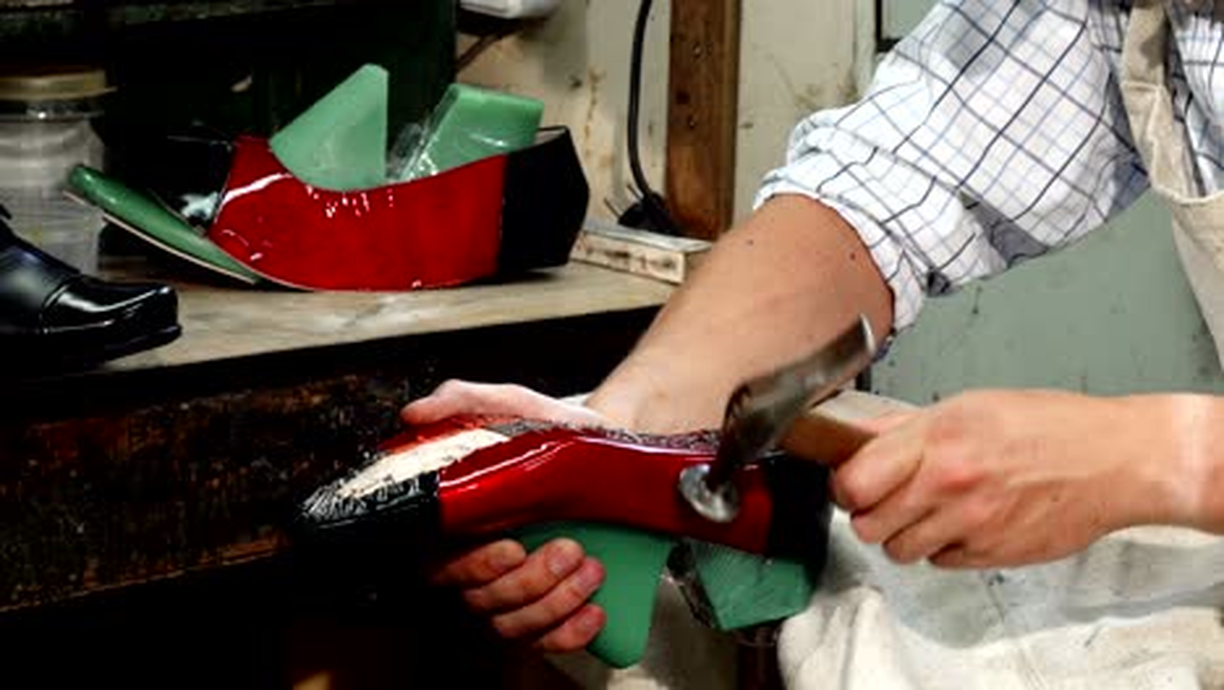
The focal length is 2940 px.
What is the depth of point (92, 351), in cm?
188.8
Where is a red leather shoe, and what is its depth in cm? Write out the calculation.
Location: (566, 487)
Edge pixels: (315, 492), (827, 497)
Span in the image = √((827 − 315)² + (497 − 492)²) = 512 px
True span ≈ 24.8 cm
Depth = focal length × true span ÷ span in the image = 2940 × 24.8 ÷ 512 = 142.4 cm
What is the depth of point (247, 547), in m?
2.015
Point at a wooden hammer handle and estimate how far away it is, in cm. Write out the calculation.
Location: (825, 437)
Edge pixels: (783, 437), (869, 440)
Span in the image = √((869 − 783)² + (440 − 437)²) = 86 px
True span ≈ 4.1 cm
Depth = focal length × true span ÷ span in the image = 2940 × 4.1 ÷ 86 = 140.2 cm
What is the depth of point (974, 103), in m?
1.769
